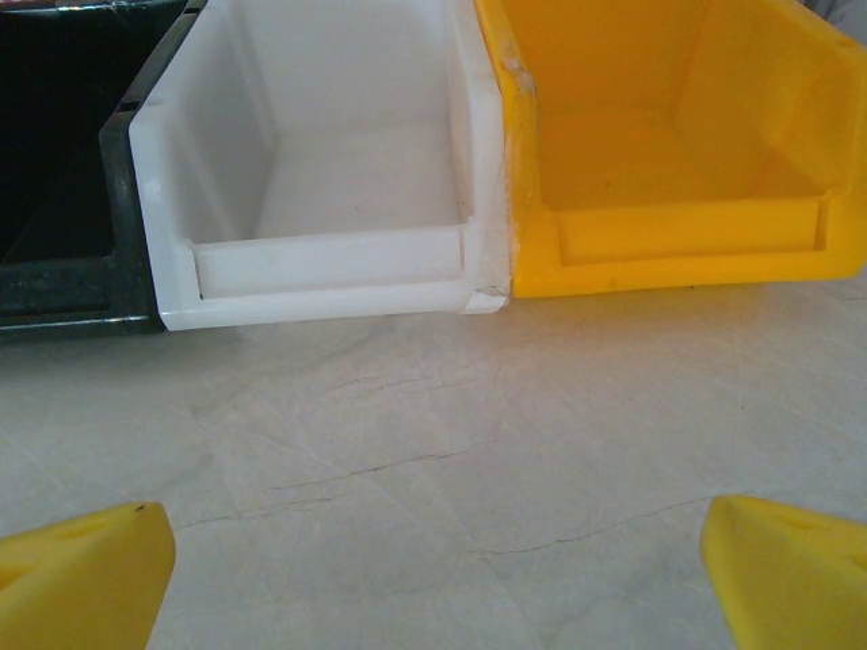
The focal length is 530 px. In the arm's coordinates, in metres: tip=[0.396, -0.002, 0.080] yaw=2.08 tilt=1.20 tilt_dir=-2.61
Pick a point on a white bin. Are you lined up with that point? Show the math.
White bin: pixel (325, 163)
Going straight down, the gripper lands at: (448, 626)
Error right in the picture ≈ -0.061 m
Error up in the picture ≈ 0.229 m
Picture right, in the arm's axes = (cos(yaw), sin(yaw)) = (cos(2.08), sin(2.08)) = (-0.487, 0.873)
Picture up, in the arm's axes = (-sin(yaw), cos(yaw)) = (-0.873, -0.487)
Move = error right · picture right + error up · picture up = -0.061 · (-0.487, 0.873) + 0.229 · (-0.873, -0.487) = (-0.170, -0.165) m
Target = tip + move = (0.396, -0.002) + (-0.170, -0.165) = (0.226, -0.167) m
Length of the move = √((-0.170)² + (-0.165)²) = 0.237 m
Lined up (within 0.02 m)? 0.237 ≥ 0.02, so no
